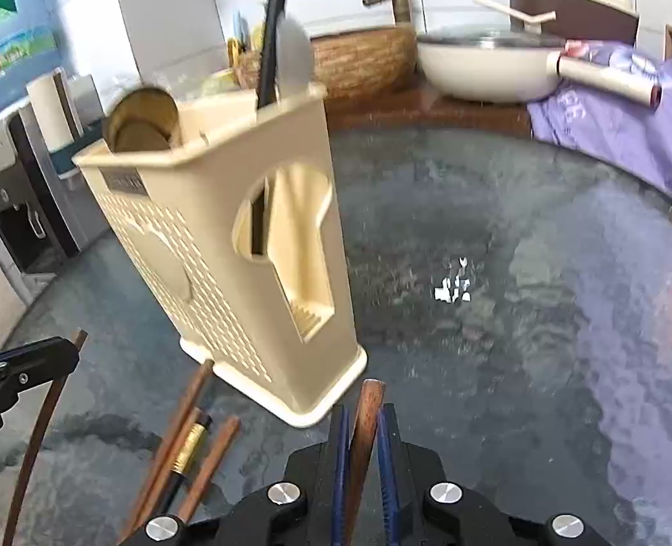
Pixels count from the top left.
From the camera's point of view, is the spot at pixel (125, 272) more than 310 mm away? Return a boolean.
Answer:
True
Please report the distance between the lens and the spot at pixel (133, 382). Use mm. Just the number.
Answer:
260
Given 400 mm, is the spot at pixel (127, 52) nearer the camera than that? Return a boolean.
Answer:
False
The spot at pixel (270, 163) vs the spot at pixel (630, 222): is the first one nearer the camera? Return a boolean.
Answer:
True
